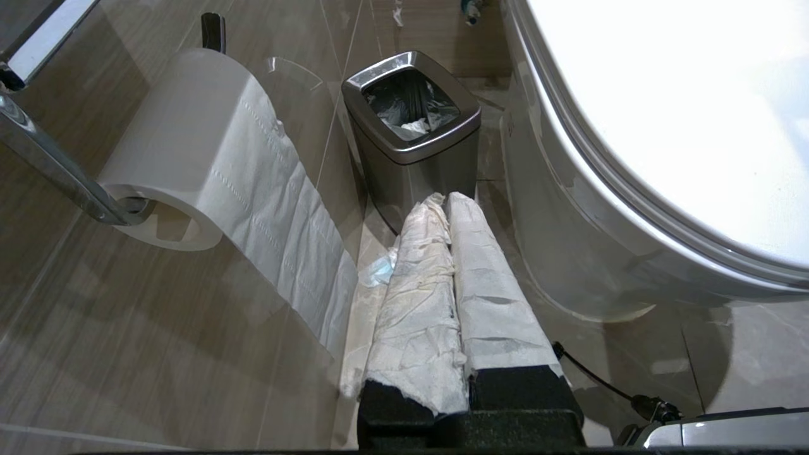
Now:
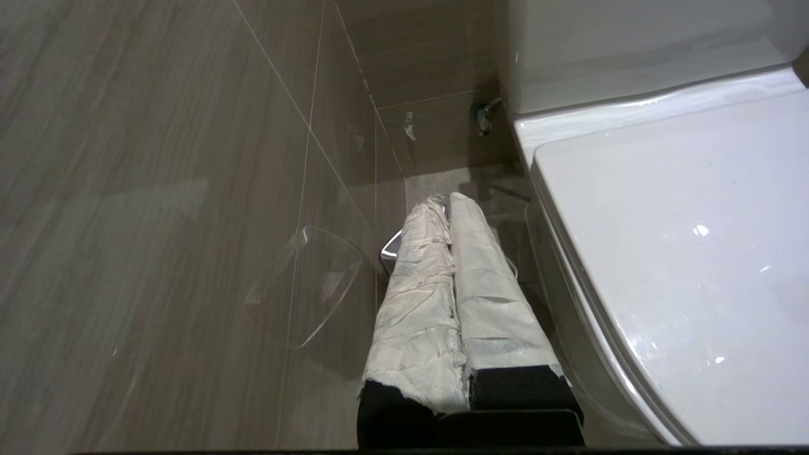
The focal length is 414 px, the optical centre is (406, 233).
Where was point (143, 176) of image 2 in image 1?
out of view
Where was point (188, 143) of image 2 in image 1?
out of view
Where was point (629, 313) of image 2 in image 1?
[586, 81]
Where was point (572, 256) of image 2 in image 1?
[538, 47]
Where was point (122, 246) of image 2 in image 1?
out of view
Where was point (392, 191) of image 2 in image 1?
hidden
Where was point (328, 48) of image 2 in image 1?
out of view
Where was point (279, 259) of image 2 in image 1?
out of view
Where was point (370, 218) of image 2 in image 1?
[339, 55]
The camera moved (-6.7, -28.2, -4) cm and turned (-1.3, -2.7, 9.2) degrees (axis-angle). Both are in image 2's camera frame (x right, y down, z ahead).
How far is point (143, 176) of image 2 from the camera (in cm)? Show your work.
Same point in image 1: out of view, so can't triangulate
Estimated depth ≈ 24.8 cm
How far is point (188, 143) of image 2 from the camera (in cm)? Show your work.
Same point in image 1: out of view, so can't triangulate
Estimated depth ≈ 29.4 cm
